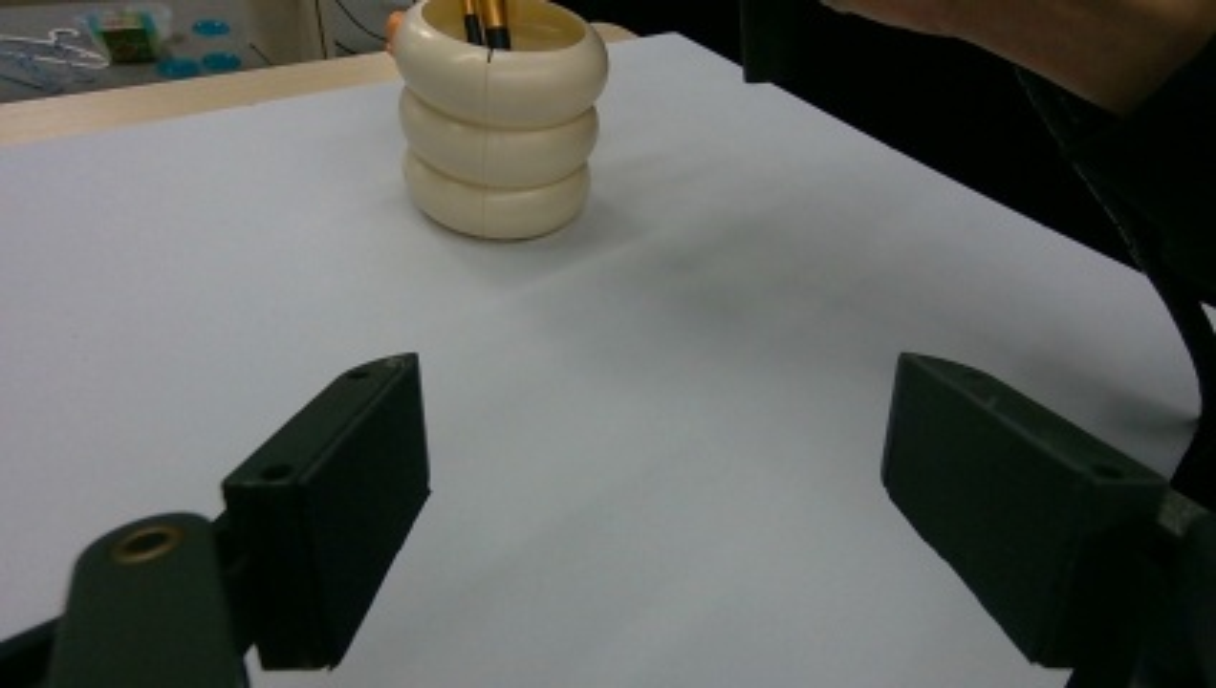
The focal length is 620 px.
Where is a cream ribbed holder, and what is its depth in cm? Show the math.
Location: (500, 121)
Edge pixels: (402, 120), (597, 120)
Size in pixels = 597 - 402 = 195 px
Physical size ≈ 9.7 cm
Depth = focal length × physical size / size in pixels = 620 × 9.7 / 195 = 30.8 cm
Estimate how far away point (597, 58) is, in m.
0.297
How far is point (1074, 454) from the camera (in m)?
0.071
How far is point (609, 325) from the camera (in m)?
0.306
